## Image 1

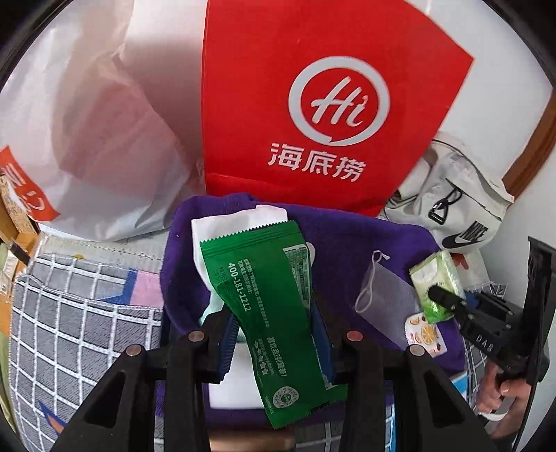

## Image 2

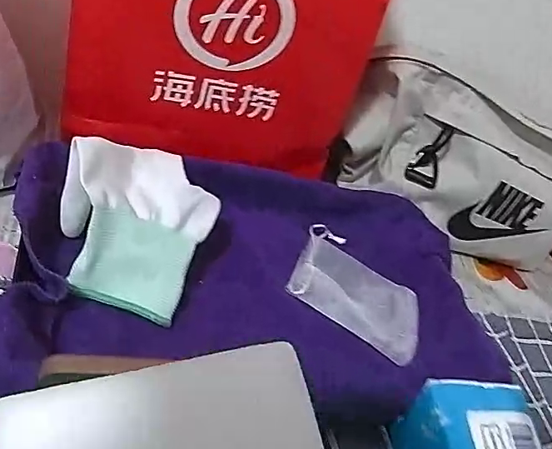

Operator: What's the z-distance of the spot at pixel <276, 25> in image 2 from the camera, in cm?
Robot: 36.2
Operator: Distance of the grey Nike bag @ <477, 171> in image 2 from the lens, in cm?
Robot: 47.1
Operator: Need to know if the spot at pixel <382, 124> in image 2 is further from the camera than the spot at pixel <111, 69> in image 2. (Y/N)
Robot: Y
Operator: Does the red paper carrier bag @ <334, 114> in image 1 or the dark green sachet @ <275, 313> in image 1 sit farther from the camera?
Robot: red paper carrier bag
